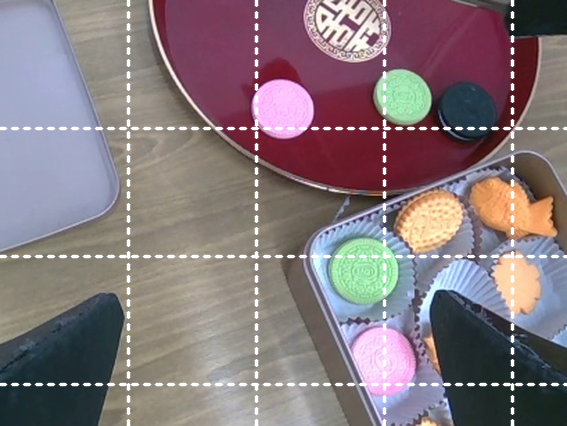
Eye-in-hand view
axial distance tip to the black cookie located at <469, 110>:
9.8 inches.
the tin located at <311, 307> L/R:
Right.
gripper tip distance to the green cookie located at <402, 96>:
11.7 inches.
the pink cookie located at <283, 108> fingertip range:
10.2 inches.
